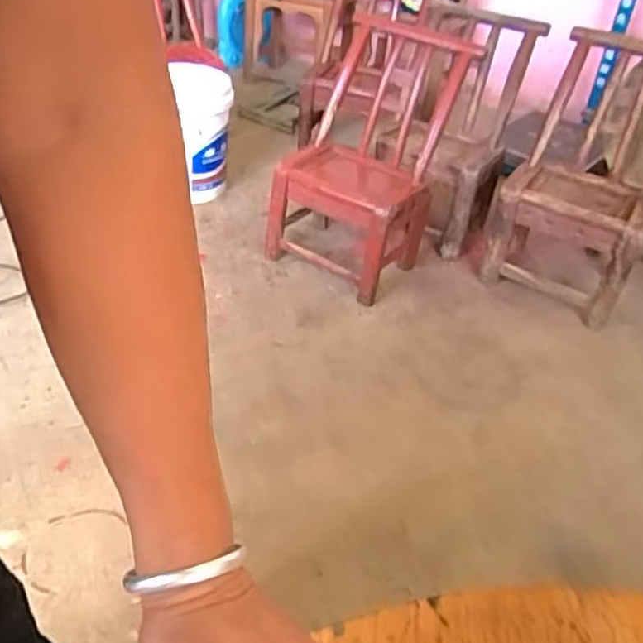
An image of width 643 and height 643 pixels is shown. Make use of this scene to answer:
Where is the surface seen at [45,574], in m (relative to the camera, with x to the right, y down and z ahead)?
(-0.475, 0.436, 1.092)

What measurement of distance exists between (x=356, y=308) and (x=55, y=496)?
871 millimetres

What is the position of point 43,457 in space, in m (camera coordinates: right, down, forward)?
(-0.553, 0.270, 1.264)

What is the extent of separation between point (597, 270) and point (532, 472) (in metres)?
0.88

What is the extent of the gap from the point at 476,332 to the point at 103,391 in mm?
1525

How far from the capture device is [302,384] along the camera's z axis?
60.18 inches

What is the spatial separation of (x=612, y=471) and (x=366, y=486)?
0.53 m

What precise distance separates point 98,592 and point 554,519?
0.86 m

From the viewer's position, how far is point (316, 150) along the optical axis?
172.9cm

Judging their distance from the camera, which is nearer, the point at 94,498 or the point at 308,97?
the point at 94,498

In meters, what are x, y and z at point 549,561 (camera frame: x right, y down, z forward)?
(0.422, 0.443, 1.178)

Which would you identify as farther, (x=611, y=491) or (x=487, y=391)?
(x=487, y=391)

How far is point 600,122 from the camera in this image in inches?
69.84

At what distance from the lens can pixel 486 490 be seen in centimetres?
132.4

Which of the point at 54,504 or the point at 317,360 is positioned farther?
the point at 317,360

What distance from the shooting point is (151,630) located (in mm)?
298

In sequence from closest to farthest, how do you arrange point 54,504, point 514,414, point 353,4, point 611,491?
point 54,504
point 611,491
point 514,414
point 353,4

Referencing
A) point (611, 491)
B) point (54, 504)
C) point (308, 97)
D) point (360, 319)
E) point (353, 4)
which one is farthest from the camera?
point (353, 4)

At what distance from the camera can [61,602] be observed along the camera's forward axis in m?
1.06

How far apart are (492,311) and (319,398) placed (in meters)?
0.60

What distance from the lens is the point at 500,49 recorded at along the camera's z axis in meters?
1.88

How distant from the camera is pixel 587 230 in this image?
159.2cm

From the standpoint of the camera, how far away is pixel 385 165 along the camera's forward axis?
1.82 meters
